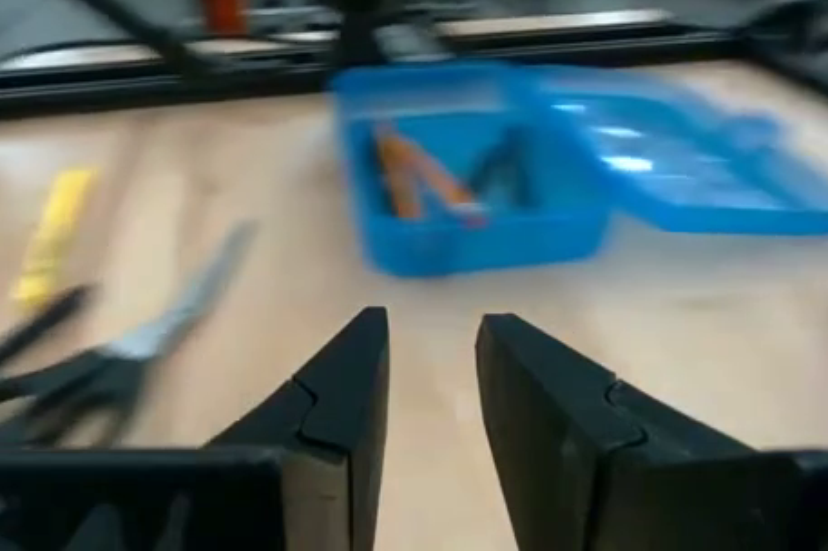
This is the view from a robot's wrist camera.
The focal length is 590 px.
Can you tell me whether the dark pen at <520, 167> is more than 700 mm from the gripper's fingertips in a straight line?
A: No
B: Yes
A
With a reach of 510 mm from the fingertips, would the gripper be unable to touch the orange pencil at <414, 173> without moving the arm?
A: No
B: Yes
A
